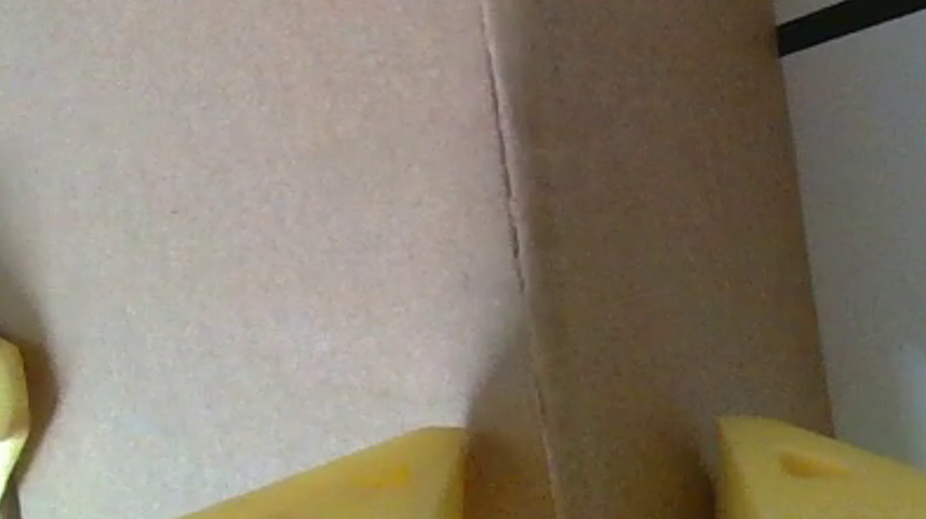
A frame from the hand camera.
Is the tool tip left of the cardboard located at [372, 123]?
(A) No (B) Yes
A
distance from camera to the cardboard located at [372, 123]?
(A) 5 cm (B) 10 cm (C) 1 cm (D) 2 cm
B
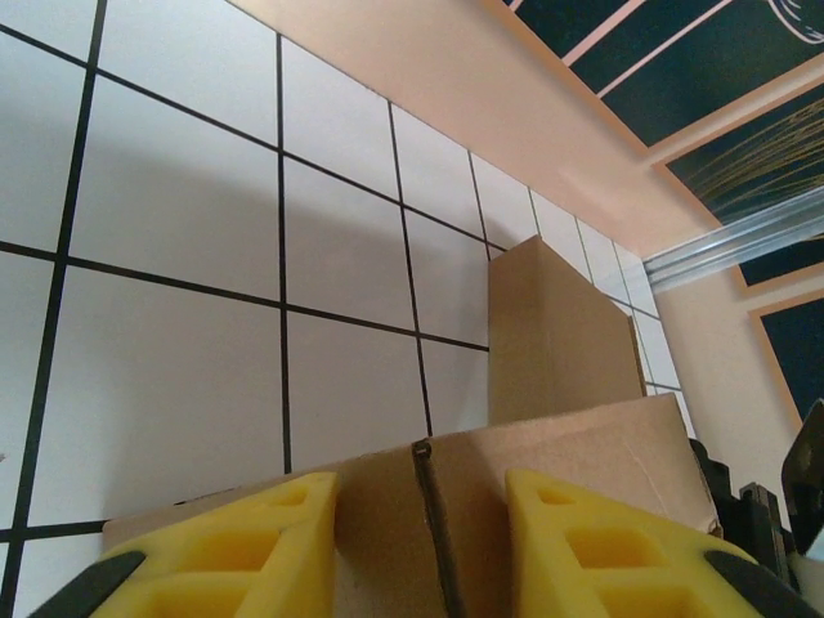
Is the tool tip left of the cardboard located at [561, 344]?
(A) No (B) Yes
B
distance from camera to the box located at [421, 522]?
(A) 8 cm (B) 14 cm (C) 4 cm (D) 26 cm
A
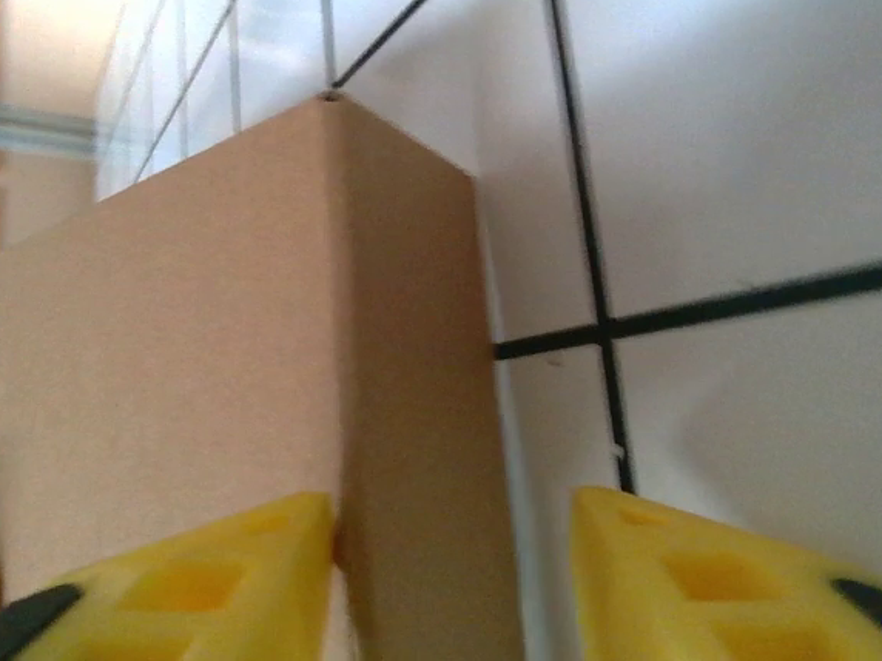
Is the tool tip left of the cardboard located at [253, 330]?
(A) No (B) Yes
A
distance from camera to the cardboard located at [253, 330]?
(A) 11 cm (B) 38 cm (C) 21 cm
A
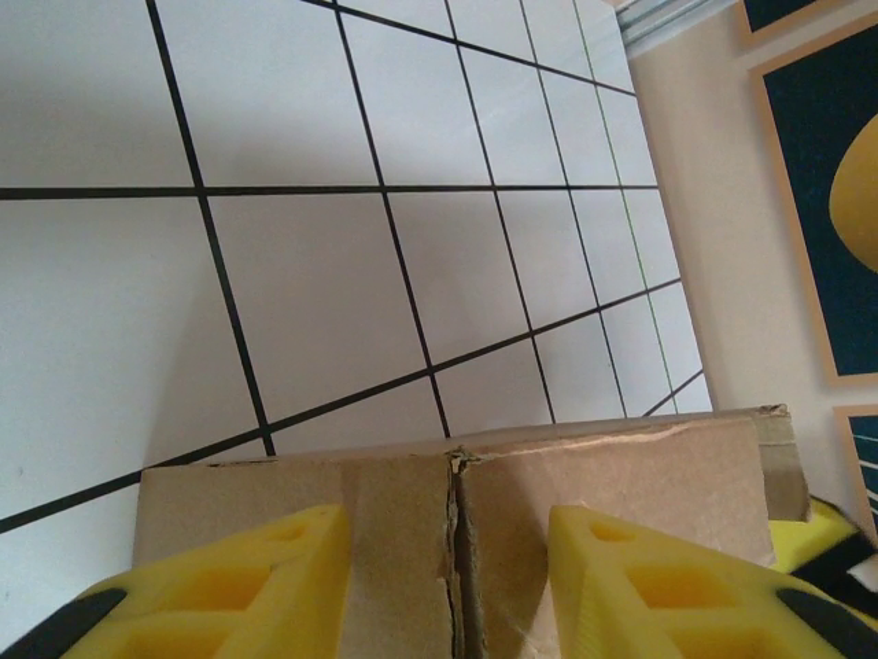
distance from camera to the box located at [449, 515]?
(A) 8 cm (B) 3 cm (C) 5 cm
A
